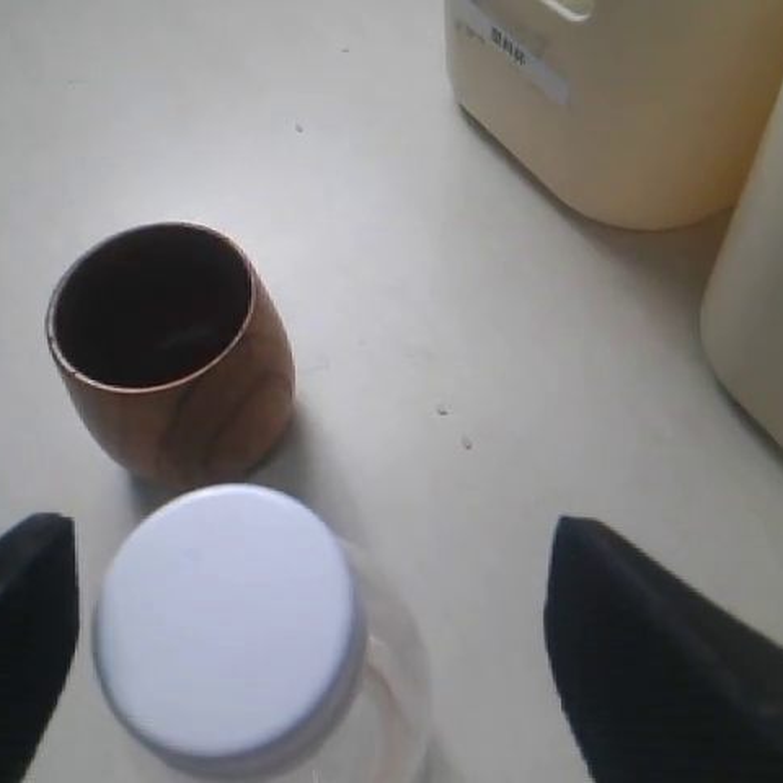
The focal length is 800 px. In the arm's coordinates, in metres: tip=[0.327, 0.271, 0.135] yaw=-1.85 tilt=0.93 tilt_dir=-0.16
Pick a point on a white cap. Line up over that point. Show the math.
White cap: at (229, 619)
Where the gripper would land: (317, 571)
Error right in the picture ≈ -0.011 m
Error up in the picture ≈ -0.008 m
Picture right, in the arm's axes = (cos(yaw), sin(yaw)) = (cos(-1.85), sin(-1.85)) = (-0.276, -0.961)
Picture up, in the arm's axes = (-sin(yaw), cos(yaw)) = (0.961, -0.276)
Move = error right × picture right + error up × picture up = -0.011 × (-0.276, -0.961) + (-0.008) × (0.961, -0.276) = (-0.005, 0.013) m
Target = tip + move = (0.327, 0.271) + (-0.005, 0.013) = (0.322, 0.284) m
Distance to move = √((-0.005)² + 0.013²) = 0.014 m
Lined up before moving (within 0.02 m)? 0.014 < 0.02, so yes
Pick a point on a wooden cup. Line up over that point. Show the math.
Wooden cup: at (173, 351)
Where the gripper would land: (317, 571)
Error right in the picture ≈ -0.071 m
Error up in the picture ≈ 0.121 m
Picture right, in the arm's axes = (cos(yaw), sin(yaw)) = (cos(-1.85), sin(-1.85)) = (-0.276, -0.961)
Picture up, in the arm's axes = (-sin(yaw), cos(yaw)) = (0.961, -0.276)
Move = error right × picture right + error up × picture up = -0.071 × (-0.276, -0.961) + 0.121 × (0.961, -0.276) = (0.136, 0.035) m
Target = tip + move = (0.327, 0.271) + (0.136, 0.035) = (0.463, 0.306) m
Distance to move = √(0.136² + 0.035²) = 0.140 m
Lined up before moving (within 0.02 m)? 0.140 ≥ 0.02, so no
